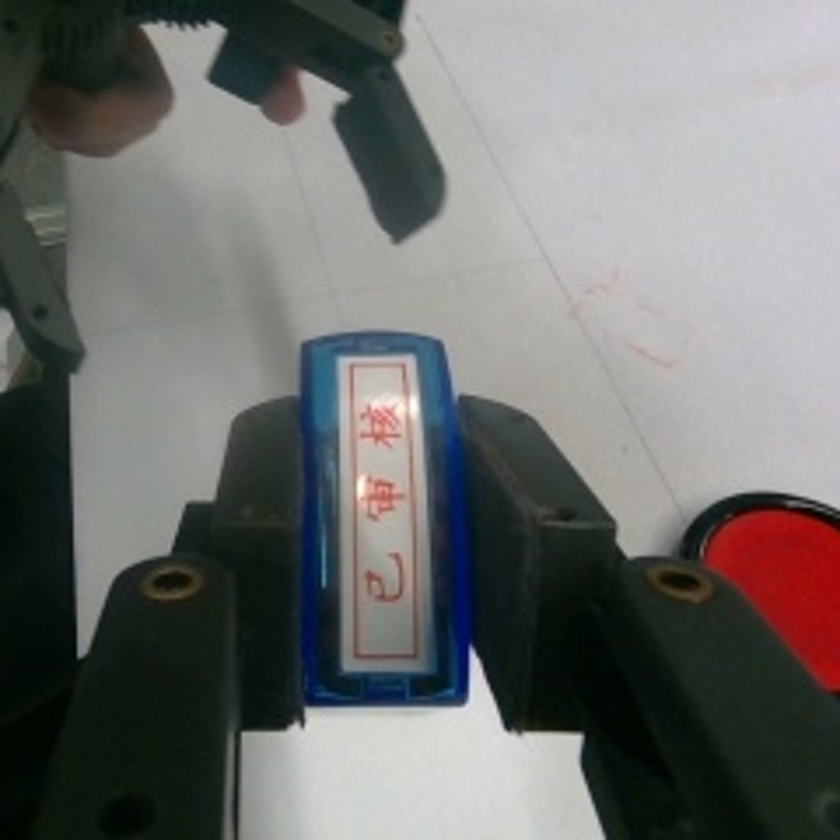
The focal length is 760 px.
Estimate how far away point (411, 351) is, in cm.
9.5
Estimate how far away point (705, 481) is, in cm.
25.9
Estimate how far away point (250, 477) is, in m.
0.084
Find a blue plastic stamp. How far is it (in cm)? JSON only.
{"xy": [386, 635], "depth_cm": 8.2}
